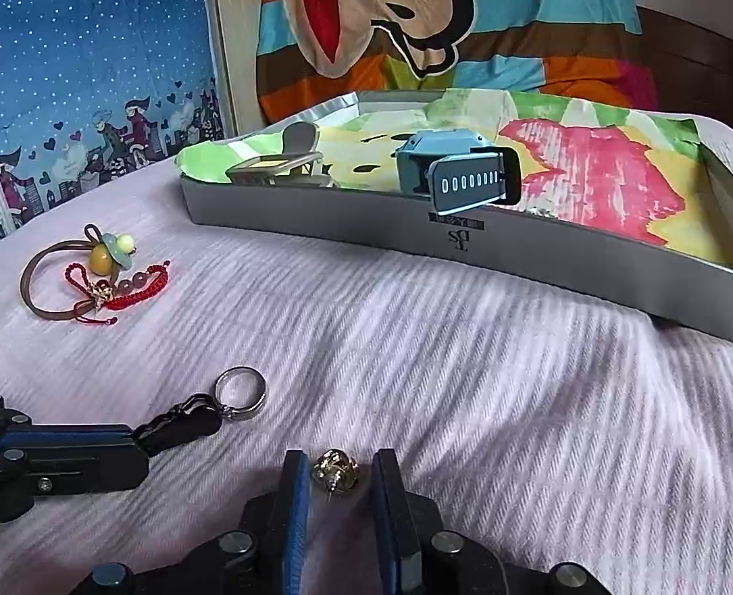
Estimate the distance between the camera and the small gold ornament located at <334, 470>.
About 4.2 inches.
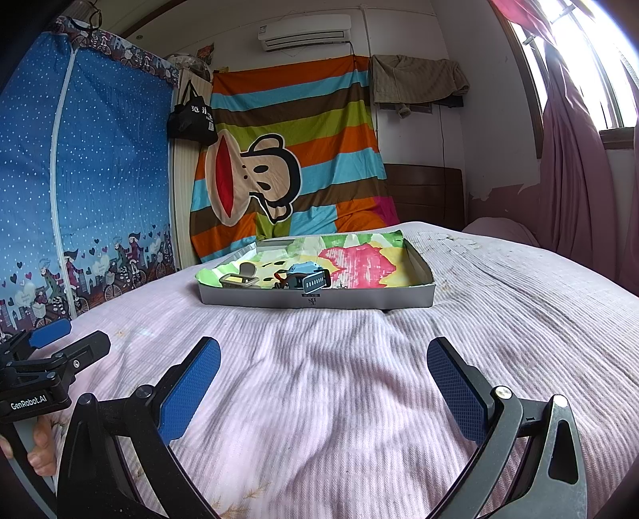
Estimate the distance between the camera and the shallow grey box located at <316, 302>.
About 12.4 inches.
